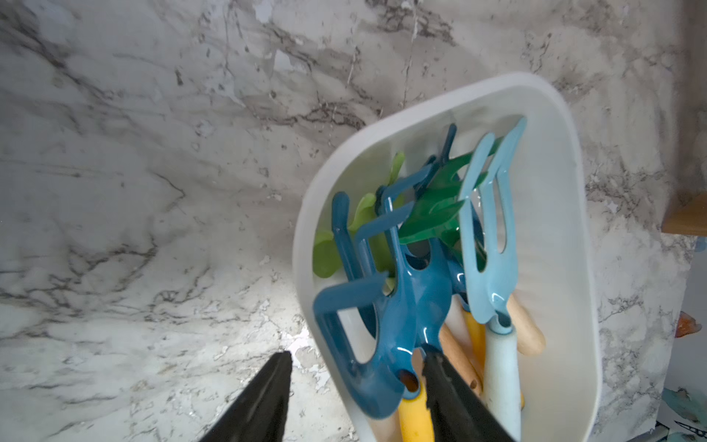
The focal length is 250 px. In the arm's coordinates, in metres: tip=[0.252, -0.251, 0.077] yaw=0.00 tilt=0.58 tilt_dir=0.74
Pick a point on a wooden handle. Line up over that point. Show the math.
Wooden handle: pixel (531, 338)
Where the gripper would land: (310, 303)
Offset right in the image ~ 0.155 m
Offset up in the image ~ -0.037 m
Image right, in the arm's axes = (cos(yaw), sin(yaw)) = (cos(0.00), sin(0.00)) = (1.000, 0.000)
Image up, in the arm's axes = (-sin(yaw), cos(yaw)) = (0.000, 1.000)
Move = offset right * image right + offset up * image up = 0.155 * (1.000, 0.000) + (-0.037) * (0.000, 1.000) = (0.155, -0.037) m
New position = tip + move = (0.252, -0.251) + (0.155, -0.037) = (0.407, -0.288) m
Distance to move = sqrt(0.155**2 + (-0.037)**2) = 0.159 m
Lined up before moving (within 0.02 m)? 0.159 >= 0.02, so no
